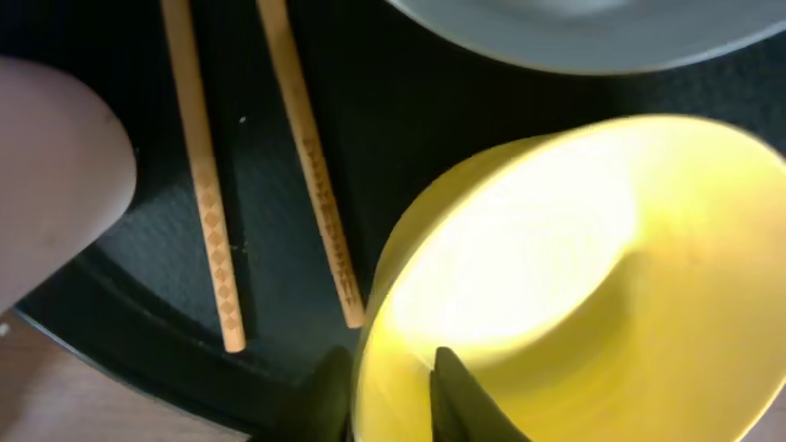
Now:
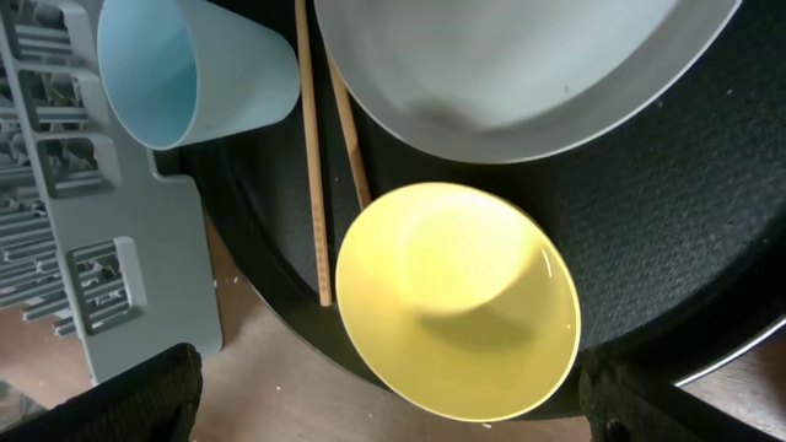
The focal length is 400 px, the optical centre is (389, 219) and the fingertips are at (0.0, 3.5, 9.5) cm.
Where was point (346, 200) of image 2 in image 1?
[264, 154]
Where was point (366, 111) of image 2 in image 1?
out of view
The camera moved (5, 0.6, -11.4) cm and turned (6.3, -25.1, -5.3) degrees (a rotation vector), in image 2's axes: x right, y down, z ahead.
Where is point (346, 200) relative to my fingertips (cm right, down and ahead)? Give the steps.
Same point in image 1: (264, 154)
Lens distortion: small
Corrected for the turn = (264, 154) rotated by (-6.3, 25.1, 5.3) degrees = (448, 198)
Parallax in x = 448 − 346 = 102 px
Pixels from centre = 448 − 389 = 59 px
Depth = (focal length × move right − pixels from centre × move ahead) ÷ parallax = (400 × 5 − 59 × (-11.4)) ÷ 102 = (2000 − (-672.6)) ÷ 102 = 2672.6 ÷ 102 = 26.2 cm
Right of the camera = (x − centre x) × depth ÷ focal length = (346 − 389) × 26.2 ÷ 400 = -2.8 cm
Down from the camera = (y − centre y) × depth ÷ focal length = (200 − 219) × 26.2 ÷ 400 = -1.2 cm
From the fingertips = (right, down, depth) − fingertips = (-2.8, -1.2, 26.2) − (0.0, 3.5, 9.5) = (-2.8, -4.7, 16.7) cm
Between the fingers? no
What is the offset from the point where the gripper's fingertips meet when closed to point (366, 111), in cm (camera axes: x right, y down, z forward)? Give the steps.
Same point in image 1: out of view, so can't triangulate
Depth by eye ≈ 21.2 cm
Right of the camera = (x − centre x) × depth ÷ focal length = (366 − 389) × 21.2 ÷ 400 = -1.2 cm
Down from the camera = (y − centre y) × depth ÷ focal length = (111 − 219) × 21.2 ÷ 400 = -5.7 cm
From the fingertips = (right, down, depth) − fingertips = (-1.2, -5.7, 21.2) − (0.0, 3.5, 9.5) = (-1.2, -9.2, 11.7) cm
Between the fingers? no
